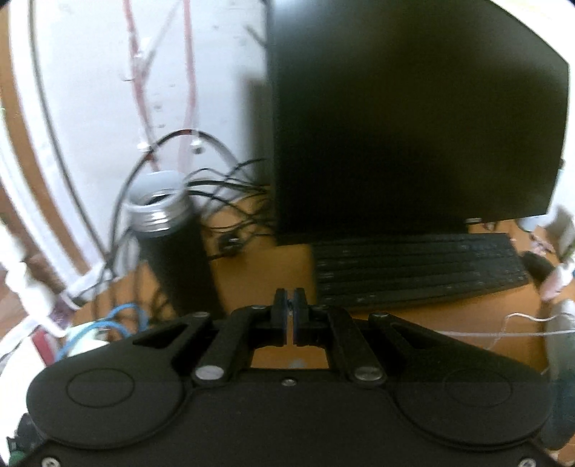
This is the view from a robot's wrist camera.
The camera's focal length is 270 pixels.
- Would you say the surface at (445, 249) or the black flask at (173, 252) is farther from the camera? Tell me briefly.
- Looks like the surface at (445, 249).
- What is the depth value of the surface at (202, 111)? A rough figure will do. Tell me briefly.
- 445 mm, roughly.
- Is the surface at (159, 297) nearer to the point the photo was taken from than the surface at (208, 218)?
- yes
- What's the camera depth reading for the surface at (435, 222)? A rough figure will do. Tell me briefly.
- Approximately 325 mm.
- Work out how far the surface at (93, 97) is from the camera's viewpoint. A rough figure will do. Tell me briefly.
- 299 mm or so.
